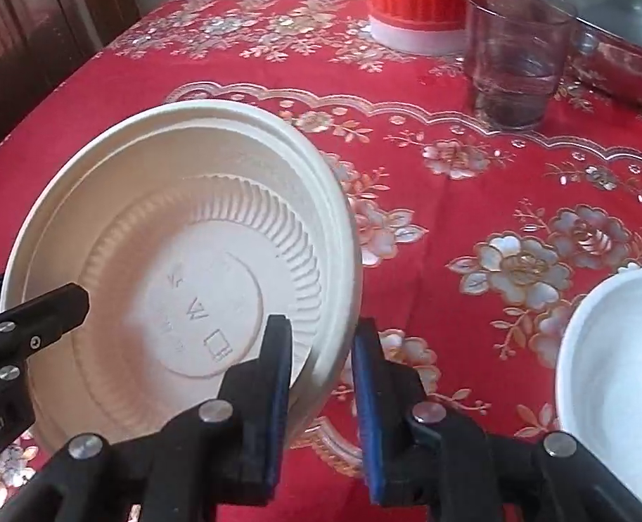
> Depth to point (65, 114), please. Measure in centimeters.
Point (65, 114) sits 41.7 centimeters from the camera.
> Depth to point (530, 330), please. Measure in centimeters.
Point (530, 330) sits 22.2 centimeters from the camera.
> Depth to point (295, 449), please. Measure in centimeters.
Point (295, 449) sits 20.4 centimeters from the camera.
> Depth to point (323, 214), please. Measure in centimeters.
Point (323, 214) sits 13.4 centimeters from the camera.
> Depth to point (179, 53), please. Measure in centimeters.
Point (179, 53) sits 45.5 centimeters from the camera.
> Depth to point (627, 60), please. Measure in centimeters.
Point (627, 60) sits 27.7 centimeters from the camera.
